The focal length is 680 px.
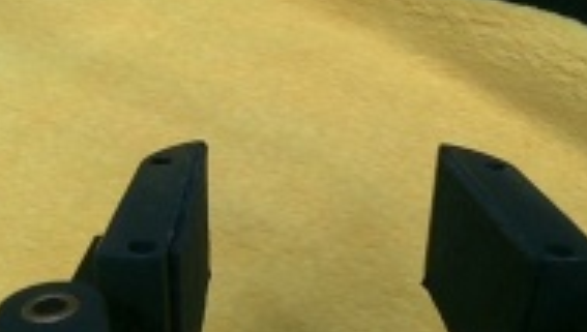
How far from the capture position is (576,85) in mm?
174

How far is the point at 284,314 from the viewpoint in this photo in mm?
134

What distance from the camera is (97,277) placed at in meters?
0.07

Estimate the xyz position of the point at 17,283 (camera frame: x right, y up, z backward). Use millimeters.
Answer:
(-56, -24, -134)

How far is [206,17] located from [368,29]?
0.04 meters

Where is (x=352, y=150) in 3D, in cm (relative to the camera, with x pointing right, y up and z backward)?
(1.4, 0.4, -15.8)

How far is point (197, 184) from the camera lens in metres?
0.09

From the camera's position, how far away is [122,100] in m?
0.16

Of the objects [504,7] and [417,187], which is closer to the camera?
[417,187]

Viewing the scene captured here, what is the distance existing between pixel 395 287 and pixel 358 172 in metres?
0.03

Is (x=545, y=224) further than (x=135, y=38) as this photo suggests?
No

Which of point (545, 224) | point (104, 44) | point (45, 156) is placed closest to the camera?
point (545, 224)

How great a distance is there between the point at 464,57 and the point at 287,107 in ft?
0.16

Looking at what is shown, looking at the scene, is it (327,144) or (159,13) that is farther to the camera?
(159,13)

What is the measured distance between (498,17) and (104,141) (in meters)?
0.11

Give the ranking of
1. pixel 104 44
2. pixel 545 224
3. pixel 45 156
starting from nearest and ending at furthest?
pixel 545 224
pixel 45 156
pixel 104 44

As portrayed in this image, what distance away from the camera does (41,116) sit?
158 millimetres

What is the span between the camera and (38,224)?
14.2 cm

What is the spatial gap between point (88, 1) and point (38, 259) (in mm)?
78

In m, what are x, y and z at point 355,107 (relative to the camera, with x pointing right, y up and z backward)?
(0.015, 0.014, -0.166)

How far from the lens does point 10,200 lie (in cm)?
14.5

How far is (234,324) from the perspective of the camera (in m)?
0.13
